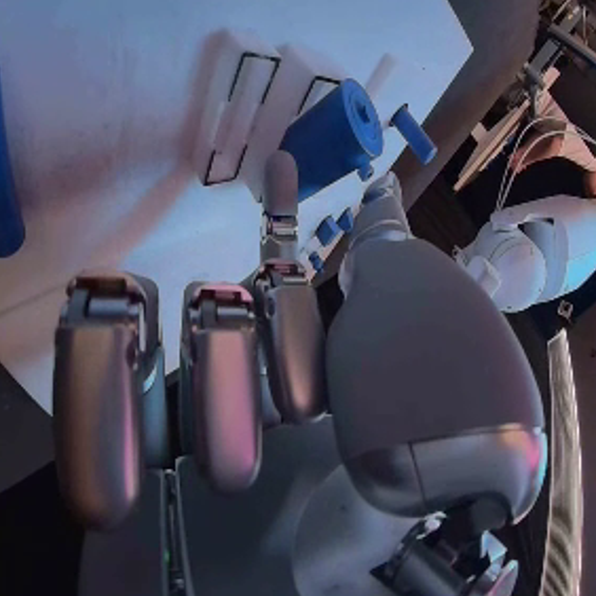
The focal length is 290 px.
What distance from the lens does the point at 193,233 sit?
0.542 feet

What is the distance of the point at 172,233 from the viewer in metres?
0.151

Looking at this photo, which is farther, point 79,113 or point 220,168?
point 220,168

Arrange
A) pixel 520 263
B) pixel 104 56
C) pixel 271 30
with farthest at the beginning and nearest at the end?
pixel 520 263, pixel 271 30, pixel 104 56

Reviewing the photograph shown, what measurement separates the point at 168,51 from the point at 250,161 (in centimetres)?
5.9

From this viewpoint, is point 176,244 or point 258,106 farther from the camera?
point 176,244

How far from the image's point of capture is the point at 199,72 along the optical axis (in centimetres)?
8.9

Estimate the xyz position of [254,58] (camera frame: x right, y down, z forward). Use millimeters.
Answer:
(-17, -68, 86)

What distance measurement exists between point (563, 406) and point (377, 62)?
285.3 centimetres

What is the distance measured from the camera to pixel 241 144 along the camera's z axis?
119mm

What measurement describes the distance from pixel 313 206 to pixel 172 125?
16.0 cm

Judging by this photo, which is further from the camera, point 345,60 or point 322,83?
point 345,60

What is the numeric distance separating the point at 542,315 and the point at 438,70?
319.4 cm

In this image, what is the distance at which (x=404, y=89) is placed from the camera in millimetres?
189

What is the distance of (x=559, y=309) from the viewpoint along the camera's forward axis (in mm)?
2169

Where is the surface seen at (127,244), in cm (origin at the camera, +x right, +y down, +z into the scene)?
(-8.8, -2.0, 13.2)

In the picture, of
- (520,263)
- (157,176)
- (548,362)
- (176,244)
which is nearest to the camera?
(157,176)

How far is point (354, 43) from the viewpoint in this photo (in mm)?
123

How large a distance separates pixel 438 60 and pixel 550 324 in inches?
128.75

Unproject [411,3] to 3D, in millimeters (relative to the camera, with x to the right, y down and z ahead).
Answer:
(64, -136, 120)

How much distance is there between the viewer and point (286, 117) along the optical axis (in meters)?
0.116

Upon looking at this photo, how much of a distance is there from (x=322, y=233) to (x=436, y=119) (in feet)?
0.662

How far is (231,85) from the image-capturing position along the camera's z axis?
90 millimetres
